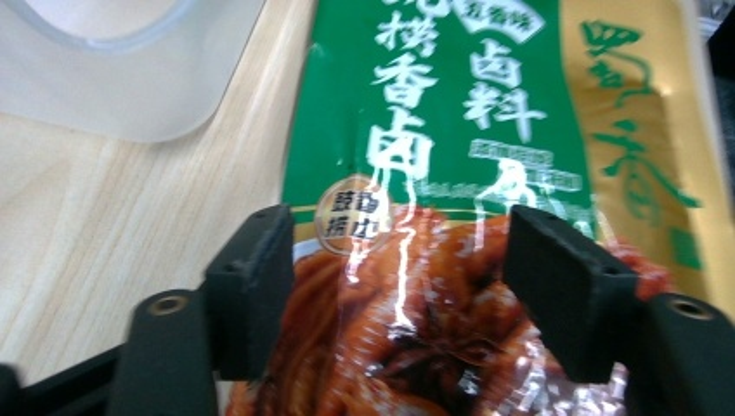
Input: The spot at (416, 188) is how far from the camera?
Output: about 4.9 inches
Input: How far does the camera sit from the spot at (42, 73)?
Output: about 5.2 inches
Input: Estimate how far from the lens the pouch at (434, 130) is.
Output: about 5.2 inches
Input: Which has the lower depth value, the spot at (368, 331) or the spot at (418, 113)?
Output: the spot at (368, 331)
Input: What's the camera's distance to the spot at (177, 227)?
Output: about 4.7 inches
Input: Work out how far the spot at (42, 73) is from the spot at (418, 113).
Output: about 5.3 inches
